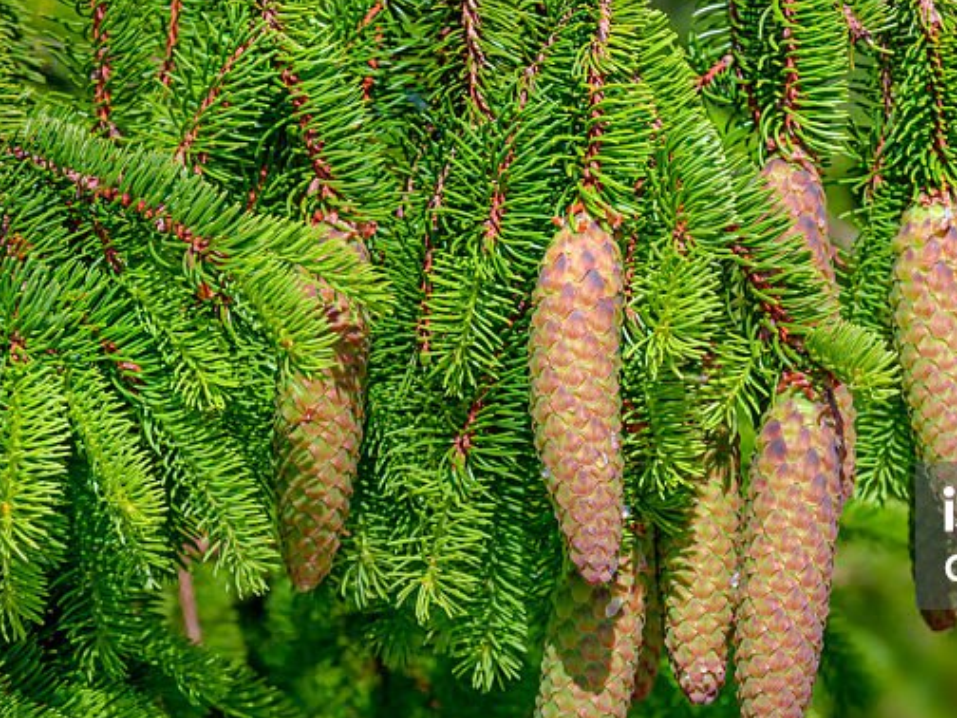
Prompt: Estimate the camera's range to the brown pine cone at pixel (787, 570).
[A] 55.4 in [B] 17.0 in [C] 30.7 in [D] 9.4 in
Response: C

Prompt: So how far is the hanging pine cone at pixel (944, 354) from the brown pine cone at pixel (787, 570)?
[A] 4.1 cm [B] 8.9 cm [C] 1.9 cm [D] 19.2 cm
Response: B

